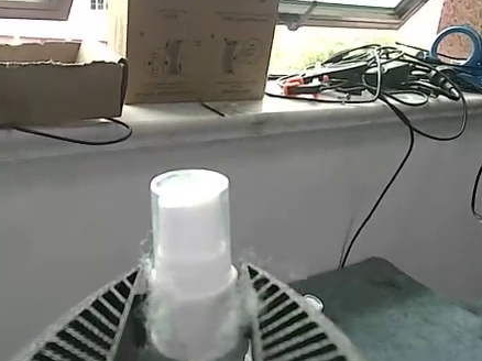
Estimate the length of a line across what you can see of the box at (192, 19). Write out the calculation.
Real size ≈ 19.7 cm
Opposite edges: (109, 19), (276, 19)
Size in pixels = 276 - 109 = 167 px
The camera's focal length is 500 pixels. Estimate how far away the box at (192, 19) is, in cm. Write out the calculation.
Distance = focal length * real size / size in pixels = 500 * 19.7 / 167 = 59.0 cm
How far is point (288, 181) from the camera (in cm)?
64.2
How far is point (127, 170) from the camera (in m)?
0.519
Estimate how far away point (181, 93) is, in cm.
57.8
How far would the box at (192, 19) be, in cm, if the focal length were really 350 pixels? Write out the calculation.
Distance = focal length * real size / size in pixels = 350 * 19.7 / 167 = 41.3 cm
